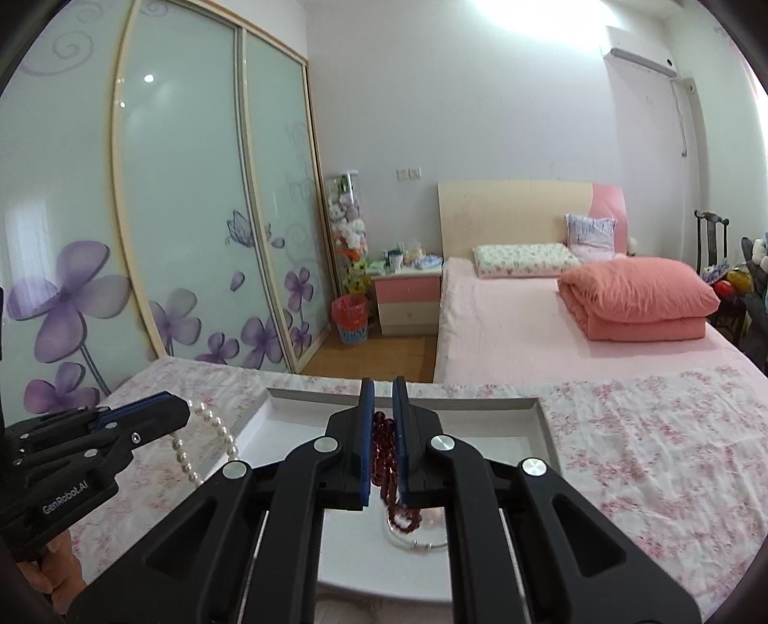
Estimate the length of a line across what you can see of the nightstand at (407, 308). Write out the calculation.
True size ≈ 45.8 cm
Edge pixels: (406, 267), (408, 334)
Size in pixels = √((408 − 406)² + (334 − 267)²) = 67 px
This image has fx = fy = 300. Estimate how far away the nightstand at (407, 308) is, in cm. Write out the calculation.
Distance from the camera = focal length × true size ÷ size in pixels = 300 × 45.8 ÷ 67 = 205.1 cm
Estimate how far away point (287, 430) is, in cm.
31.4
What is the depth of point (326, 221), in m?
2.147
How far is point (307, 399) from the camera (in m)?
0.336
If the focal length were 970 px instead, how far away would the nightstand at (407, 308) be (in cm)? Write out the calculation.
Distance from the camera = focal length × true size ÷ size in pixels = 970 × 45.8 ÷ 67 = 663.1 cm
